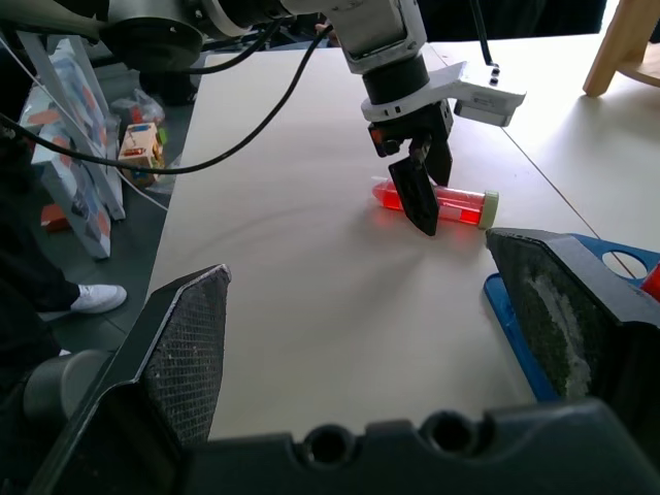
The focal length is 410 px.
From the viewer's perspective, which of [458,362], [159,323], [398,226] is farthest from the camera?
[398,226]

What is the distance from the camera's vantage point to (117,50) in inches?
11.19

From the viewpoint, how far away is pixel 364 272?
0.325 meters

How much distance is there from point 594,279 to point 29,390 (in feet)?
1.375

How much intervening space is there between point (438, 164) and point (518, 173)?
0.126 m

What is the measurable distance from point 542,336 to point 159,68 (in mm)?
321

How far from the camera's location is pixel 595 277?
6.7 cm

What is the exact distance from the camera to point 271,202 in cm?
38.5

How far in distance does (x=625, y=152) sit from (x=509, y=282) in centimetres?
50.4

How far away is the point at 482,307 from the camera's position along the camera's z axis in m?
0.304

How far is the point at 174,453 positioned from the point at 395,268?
0.912ft

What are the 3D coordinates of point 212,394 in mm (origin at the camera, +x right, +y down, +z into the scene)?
(-23, 30, 83)

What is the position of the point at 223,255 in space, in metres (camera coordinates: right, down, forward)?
(-0.083, 0.006, 0.334)

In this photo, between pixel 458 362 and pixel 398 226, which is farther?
pixel 398 226

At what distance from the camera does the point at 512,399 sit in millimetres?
250

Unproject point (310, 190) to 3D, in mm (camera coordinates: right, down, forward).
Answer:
(-13, -56, 401)

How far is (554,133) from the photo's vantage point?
1.611 ft

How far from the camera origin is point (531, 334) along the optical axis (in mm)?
83

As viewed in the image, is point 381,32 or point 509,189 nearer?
point 381,32

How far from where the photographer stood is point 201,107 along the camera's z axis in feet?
1.737

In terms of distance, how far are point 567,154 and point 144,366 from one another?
514mm

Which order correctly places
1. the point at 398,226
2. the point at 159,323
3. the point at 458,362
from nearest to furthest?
the point at 159,323, the point at 458,362, the point at 398,226

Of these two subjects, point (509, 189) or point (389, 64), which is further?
point (509, 189)
